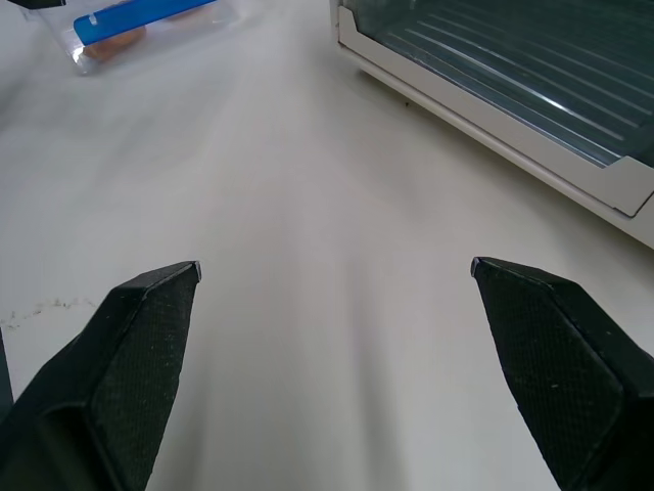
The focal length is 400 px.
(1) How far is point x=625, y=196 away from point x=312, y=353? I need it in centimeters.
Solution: 16.5
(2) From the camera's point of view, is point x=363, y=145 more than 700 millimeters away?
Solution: no
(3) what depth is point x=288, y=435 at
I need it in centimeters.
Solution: 17.4
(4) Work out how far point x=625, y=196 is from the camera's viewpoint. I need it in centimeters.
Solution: 18.6
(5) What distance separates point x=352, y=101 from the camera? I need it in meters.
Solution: 0.334
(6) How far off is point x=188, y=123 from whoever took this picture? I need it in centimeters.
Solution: 33.4
